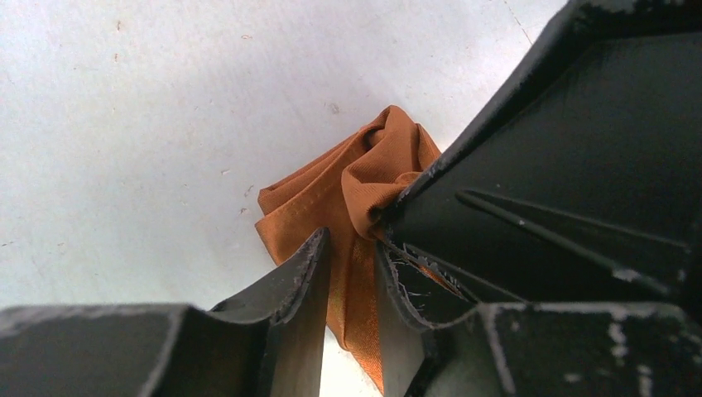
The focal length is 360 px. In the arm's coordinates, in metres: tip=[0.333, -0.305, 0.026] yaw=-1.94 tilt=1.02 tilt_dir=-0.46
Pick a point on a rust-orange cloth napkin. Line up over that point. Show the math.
Rust-orange cloth napkin: at (359, 169)
Going straight down, the gripper lands at: (349, 242)
Error right in the image ≈ 0.000 m
Error up in the image ≈ 0.025 m
Image right, in the arm's axes = (cos(yaw), sin(yaw)) = (cos(-1.94), sin(-1.94)) = (-0.361, -0.933)
Image up, in the arm's axes = (-sin(yaw), cos(yaw)) = (0.933, -0.361)
Move = error right * image right + error up * image up = 0.000 * (-0.361, -0.933) + 0.025 * (0.933, -0.361) = (0.023, -0.009) m
Goal = tip + move = (0.333, -0.305) + (0.023, -0.009) = (0.356, -0.314) m
Length of the move = sqrt(0.023^2 + (-0.009)^2) = 0.025 m
Lined up already (within 0.02 m)? 0.025 >= 0.02, so no
